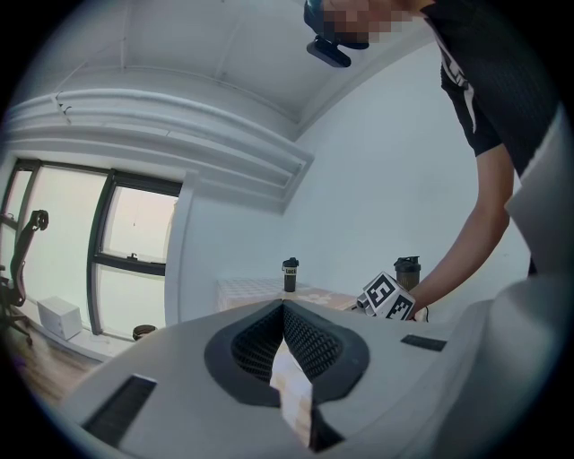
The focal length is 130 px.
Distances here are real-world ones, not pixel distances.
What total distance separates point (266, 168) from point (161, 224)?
4.104 feet

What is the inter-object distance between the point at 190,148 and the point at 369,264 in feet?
5.645

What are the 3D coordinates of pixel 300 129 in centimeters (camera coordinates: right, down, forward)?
(16.8, -129.4, 151.5)

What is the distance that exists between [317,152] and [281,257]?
1.119 m

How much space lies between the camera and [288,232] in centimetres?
138.0

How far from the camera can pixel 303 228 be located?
3.900 feet

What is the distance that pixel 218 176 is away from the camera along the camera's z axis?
3.909ft

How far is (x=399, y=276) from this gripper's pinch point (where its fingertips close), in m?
0.479

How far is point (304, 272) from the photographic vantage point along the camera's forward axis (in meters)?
1.095

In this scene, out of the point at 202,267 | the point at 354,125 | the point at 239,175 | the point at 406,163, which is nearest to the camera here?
the point at 406,163

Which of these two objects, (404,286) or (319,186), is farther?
(319,186)

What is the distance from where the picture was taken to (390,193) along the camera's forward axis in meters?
0.616

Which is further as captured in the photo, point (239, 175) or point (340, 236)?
point (239, 175)

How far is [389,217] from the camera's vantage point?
0.611 metres

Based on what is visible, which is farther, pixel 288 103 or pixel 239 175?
pixel 288 103

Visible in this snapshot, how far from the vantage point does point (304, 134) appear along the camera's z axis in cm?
139.6

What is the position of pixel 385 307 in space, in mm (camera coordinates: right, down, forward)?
(169, 137, 185)

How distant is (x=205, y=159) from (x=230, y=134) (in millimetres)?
395

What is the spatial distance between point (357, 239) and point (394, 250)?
0.730 ft

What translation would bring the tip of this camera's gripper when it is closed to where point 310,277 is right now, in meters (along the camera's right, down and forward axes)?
(0.173, 0.330, 0.916)

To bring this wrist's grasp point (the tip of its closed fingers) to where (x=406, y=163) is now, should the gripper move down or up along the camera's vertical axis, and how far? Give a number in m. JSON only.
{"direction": "up", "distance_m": 0.403}

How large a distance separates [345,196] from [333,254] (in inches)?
15.85

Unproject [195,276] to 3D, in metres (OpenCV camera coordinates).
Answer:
(-0.773, 0.400, 0.977)

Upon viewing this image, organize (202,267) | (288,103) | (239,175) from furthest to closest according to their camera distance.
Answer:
(288,103) → (239,175) → (202,267)

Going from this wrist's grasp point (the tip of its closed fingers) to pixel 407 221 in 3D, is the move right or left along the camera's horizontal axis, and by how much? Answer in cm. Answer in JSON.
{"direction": "right", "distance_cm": 57.4}

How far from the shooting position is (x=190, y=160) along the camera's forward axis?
3.424ft

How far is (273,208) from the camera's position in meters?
1.497
